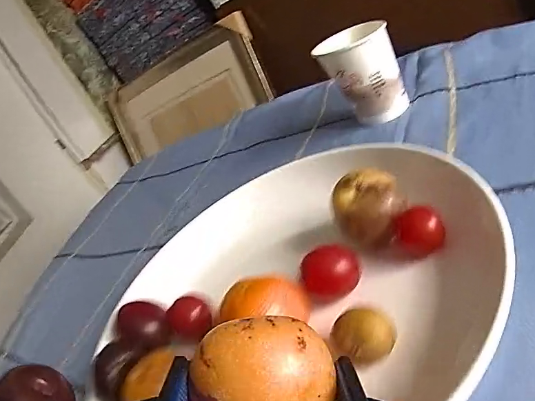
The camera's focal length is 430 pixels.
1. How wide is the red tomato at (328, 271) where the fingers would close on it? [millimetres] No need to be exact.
32
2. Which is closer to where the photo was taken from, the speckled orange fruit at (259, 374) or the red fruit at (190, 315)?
speckled orange fruit
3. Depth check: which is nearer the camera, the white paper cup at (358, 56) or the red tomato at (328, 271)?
red tomato
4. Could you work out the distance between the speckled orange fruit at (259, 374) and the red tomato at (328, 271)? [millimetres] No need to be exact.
124
